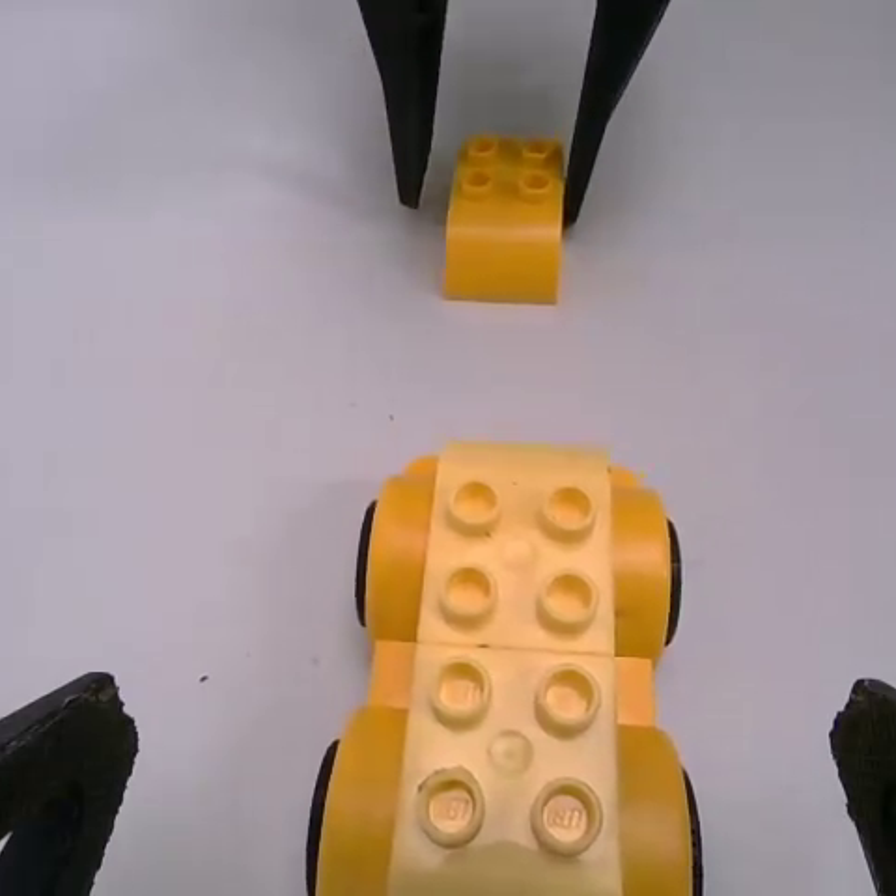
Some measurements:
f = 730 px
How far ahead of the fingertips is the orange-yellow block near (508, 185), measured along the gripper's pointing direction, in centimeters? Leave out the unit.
14.7

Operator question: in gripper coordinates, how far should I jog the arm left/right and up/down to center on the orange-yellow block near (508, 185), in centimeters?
0.8 to the right, 5.1 up

